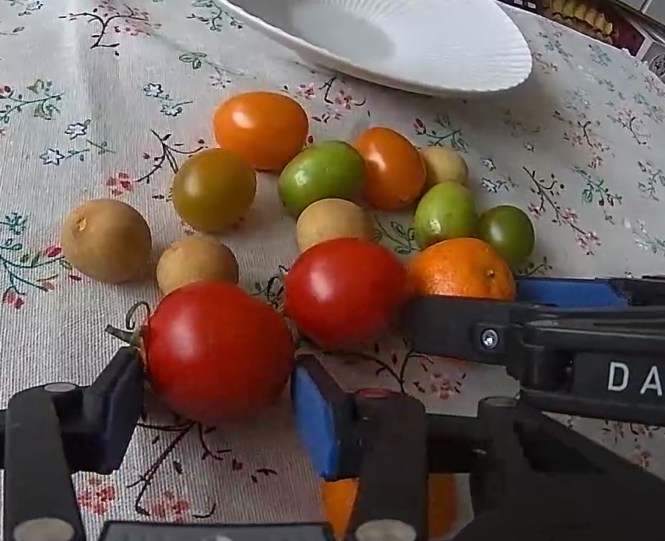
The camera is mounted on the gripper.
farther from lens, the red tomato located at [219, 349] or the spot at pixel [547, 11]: the spot at pixel [547, 11]
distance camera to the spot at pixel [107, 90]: 22.8 centimetres
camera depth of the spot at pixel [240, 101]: 21.5 centimetres
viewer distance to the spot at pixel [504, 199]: 27.4 centimetres
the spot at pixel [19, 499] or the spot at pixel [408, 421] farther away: the spot at pixel [408, 421]
